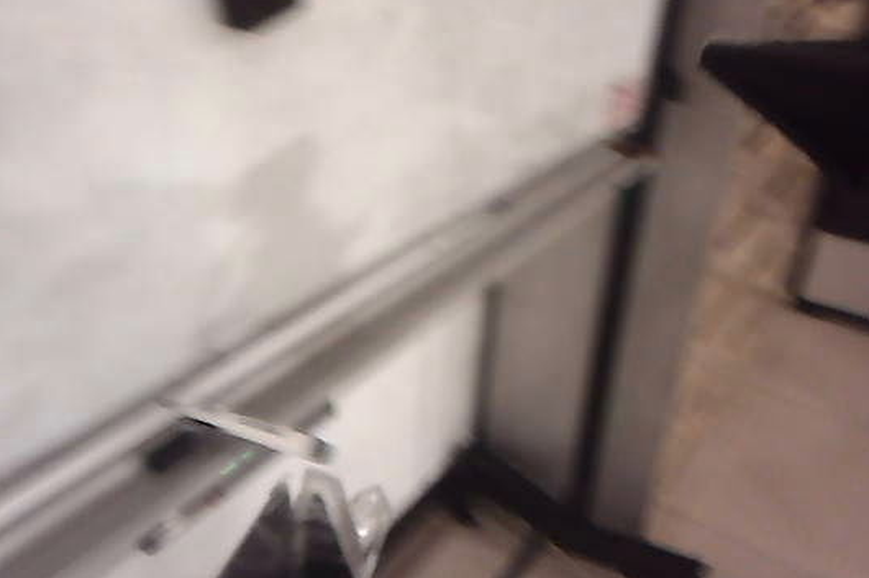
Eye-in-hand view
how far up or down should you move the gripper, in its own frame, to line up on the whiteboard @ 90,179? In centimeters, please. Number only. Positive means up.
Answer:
-10.8
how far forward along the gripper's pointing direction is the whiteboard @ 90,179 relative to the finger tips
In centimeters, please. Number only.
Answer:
31.8
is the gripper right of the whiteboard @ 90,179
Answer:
yes
